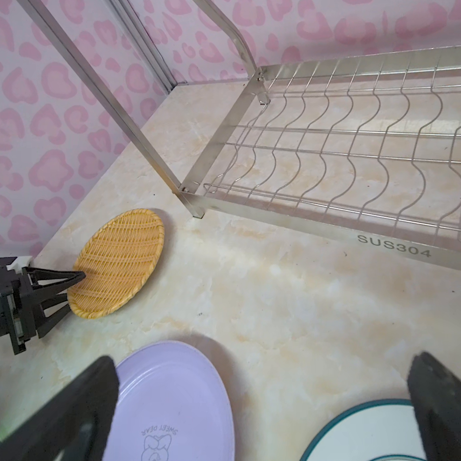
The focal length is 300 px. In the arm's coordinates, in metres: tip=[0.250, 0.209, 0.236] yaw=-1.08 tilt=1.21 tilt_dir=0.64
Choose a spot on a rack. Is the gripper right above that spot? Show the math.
Rack: pixel (393, 246)
Where the gripper would land: (356, 434)
Error right in the image ≈ 0.069 m
Error up in the image ≈ 0.130 m
Image right, in the arm's axes = (cos(yaw), sin(yaw)) = (cos(-1.08), sin(-1.08)) = (0.471, -0.882)
Image up, in the arm's axes = (-sin(yaw), cos(yaw)) = (0.882, 0.471)
Move = error right · image right + error up · image up = 0.069 · (0.471, -0.882) + 0.130 · (0.882, 0.471) = (0.147, 0.000) m
Goal = tip + move = (0.250, 0.209) + (0.147, 0.000) = (0.397, 0.209) m
Length of the move = √(0.147² + 0.000²) = 0.147 m
Lined up (within 0.02 m)? 0.147 ≥ 0.02, so no
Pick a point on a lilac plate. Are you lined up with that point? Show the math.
Lilac plate: pixel (169, 404)
Where the gripper would land: (356, 434)
Error right in the image ≈ -0.196 m
Error up in the image ≈ 0.034 m
Image right, in the arm's axes = (cos(yaw), sin(yaw)) = (cos(-1.08), sin(-1.08)) = (0.471, -0.882)
Image up, in the arm's axes = (-sin(yaw), cos(yaw)) = (0.882, 0.471)
Move = error right · image right + error up · image up = -0.196 · (0.471, -0.882) + 0.034 · (0.882, 0.471) = (-0.062, 0.189) m
Goal = tip + move = (0.250, 0.209) + (-0.062, 0.189) = (0.188, 0.398) m
Length of the move = √((-0.062)² + 0.189²) = 0.199 m
Lined up (within 0.02 m)? 0.199 ≥ 0.02, so no
